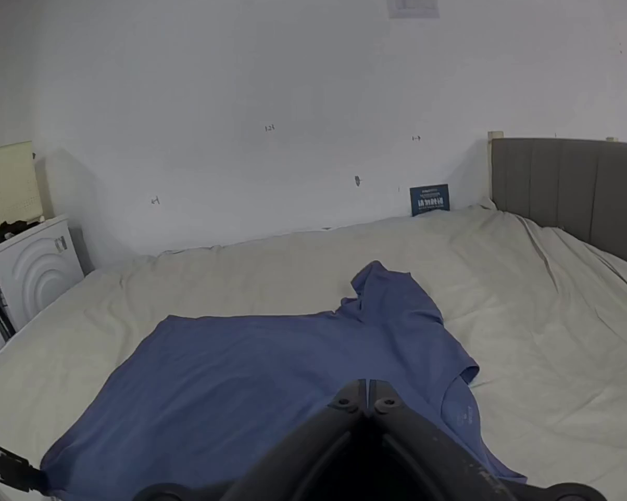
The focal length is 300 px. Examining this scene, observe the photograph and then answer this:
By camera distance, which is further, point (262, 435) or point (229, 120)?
point (229, 120)

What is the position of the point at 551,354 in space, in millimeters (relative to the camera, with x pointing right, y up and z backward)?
(347, -159, -322)

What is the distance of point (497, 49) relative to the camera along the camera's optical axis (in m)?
0.949

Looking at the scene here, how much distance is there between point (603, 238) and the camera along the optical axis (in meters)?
0.447

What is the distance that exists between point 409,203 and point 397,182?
11.1 centimetres

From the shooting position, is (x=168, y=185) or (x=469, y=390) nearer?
(x=469, y=390)

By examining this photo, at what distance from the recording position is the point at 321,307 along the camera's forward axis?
2.005 feet

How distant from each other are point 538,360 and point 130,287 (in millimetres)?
1184

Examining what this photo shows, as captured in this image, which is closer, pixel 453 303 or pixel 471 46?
pixel 453 303

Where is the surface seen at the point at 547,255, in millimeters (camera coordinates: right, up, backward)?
(543, -11, -542)

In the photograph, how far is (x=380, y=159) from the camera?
3.902 feet

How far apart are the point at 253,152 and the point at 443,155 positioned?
826mm

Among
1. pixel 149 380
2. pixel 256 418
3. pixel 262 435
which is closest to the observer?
pixel 262 435

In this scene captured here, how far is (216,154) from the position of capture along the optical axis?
1250mm

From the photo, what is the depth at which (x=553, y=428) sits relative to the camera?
0.721ft

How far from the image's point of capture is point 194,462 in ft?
1.004

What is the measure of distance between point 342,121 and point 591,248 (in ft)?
3.328

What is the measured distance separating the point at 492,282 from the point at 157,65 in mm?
1606

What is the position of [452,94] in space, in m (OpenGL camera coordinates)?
(0.568, 0.681, -1.057)

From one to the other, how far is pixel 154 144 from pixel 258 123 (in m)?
0.537

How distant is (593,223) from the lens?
47.8 cm

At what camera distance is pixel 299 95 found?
113.7 centimetres

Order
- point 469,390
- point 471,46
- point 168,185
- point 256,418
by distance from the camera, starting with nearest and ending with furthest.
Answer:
point 469,390 → point 256,418 → point 471,46 → point 168,185
